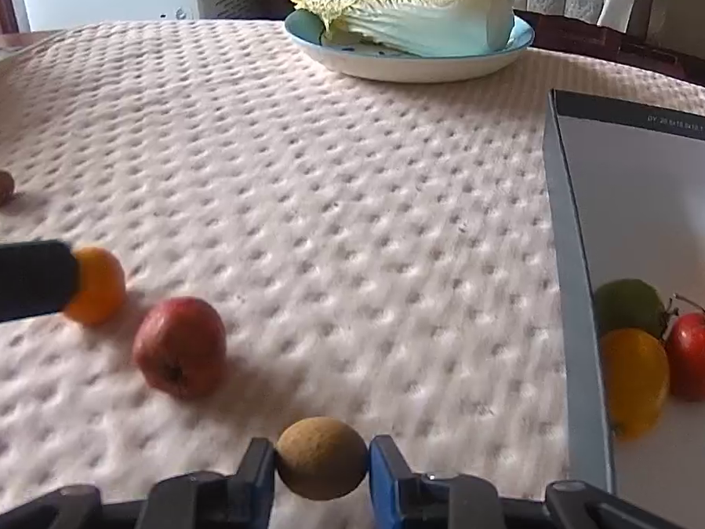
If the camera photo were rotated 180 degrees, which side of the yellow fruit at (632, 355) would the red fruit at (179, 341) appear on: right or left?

Right

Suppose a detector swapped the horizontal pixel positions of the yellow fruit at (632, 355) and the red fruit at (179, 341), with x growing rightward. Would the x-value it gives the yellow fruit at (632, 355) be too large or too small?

Too small

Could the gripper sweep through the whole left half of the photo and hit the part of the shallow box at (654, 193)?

No

